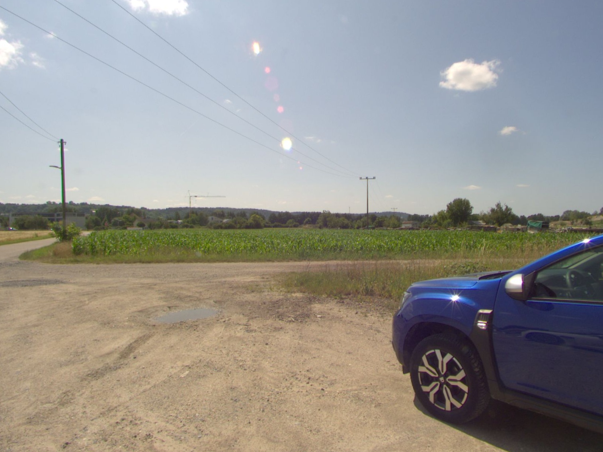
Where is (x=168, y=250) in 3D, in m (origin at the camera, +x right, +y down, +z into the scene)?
(-6.45, 1.15, 19.38)

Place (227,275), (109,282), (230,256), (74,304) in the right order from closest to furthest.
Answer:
(74,304)
(109,282)
(227,275)
(230,256)

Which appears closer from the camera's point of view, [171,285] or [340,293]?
[340,293]

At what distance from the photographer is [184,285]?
406 inches

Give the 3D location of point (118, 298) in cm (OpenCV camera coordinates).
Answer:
(-392, 150, 855)

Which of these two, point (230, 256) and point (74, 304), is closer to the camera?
point (74, 304)

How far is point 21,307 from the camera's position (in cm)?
763

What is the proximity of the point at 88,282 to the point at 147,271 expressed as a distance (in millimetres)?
2614

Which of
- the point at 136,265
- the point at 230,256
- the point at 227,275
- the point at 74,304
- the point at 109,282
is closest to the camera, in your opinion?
the point at 74,304

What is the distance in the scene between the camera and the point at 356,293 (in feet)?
27.4

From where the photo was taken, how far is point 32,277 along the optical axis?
12061 mm

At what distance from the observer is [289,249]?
18.5m

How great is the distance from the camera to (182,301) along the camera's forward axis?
831 centimetres

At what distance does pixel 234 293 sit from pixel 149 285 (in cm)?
255

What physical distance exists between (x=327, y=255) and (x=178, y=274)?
7063mm

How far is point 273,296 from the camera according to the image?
894cm

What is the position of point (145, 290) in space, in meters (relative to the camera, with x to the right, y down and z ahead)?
(-3.73, 1.50, 9.53)

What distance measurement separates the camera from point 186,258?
16.3m

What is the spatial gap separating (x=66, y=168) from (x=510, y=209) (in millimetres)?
75922

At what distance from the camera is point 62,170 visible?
3279 centimetres

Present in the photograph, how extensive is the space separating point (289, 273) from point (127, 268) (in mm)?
5929

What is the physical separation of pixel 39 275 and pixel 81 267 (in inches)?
88.3

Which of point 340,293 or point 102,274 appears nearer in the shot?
point 340,293
